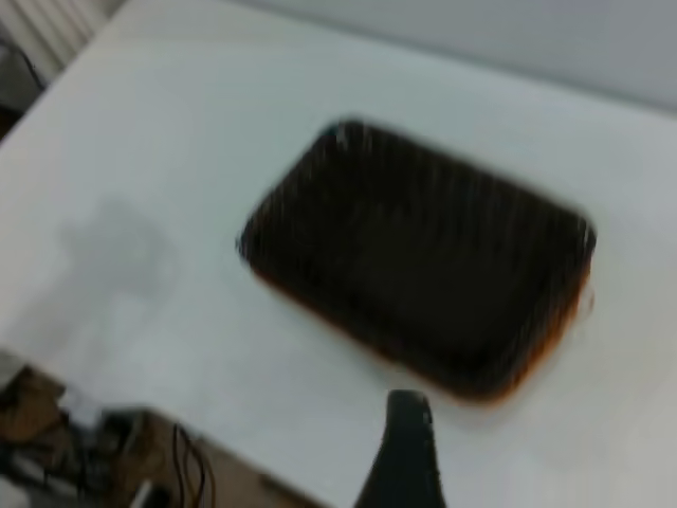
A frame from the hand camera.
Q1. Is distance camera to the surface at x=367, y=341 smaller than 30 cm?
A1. No.

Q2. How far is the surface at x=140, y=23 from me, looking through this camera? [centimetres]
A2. 97.6 cm.

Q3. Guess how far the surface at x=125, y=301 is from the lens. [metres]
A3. 0.758 m.

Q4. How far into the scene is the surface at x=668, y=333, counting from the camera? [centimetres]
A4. 60.4 cm.

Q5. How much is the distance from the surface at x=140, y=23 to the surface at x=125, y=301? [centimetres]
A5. 46.1 cm.

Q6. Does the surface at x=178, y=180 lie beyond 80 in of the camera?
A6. No.

